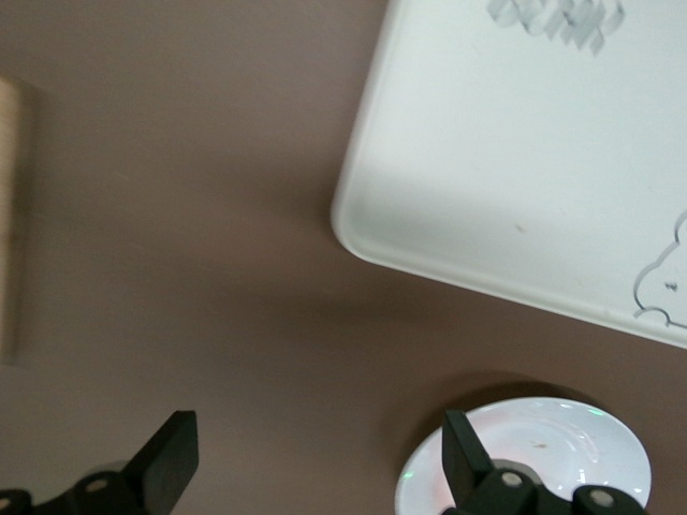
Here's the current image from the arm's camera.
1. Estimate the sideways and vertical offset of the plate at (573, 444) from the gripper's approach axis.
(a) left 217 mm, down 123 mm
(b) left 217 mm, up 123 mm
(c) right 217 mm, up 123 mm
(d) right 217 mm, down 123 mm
d
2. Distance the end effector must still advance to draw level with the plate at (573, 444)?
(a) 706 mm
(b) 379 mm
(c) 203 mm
c
